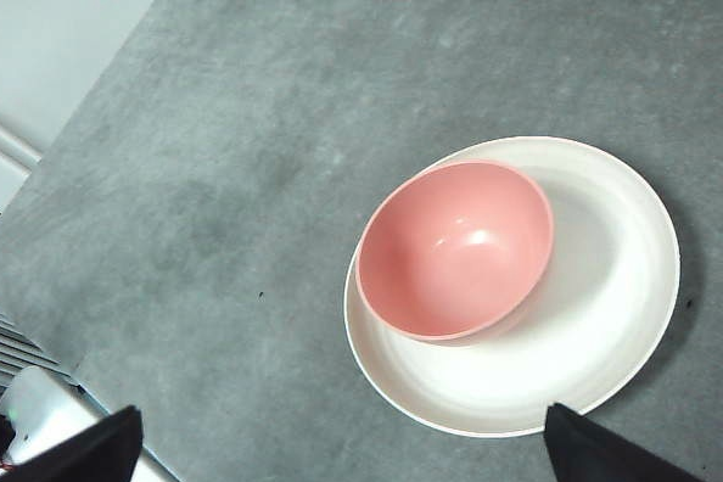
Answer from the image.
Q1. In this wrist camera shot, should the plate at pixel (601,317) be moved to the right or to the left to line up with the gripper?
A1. left

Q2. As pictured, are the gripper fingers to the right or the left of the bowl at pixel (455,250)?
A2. left

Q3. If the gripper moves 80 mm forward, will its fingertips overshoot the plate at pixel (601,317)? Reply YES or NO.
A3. NO

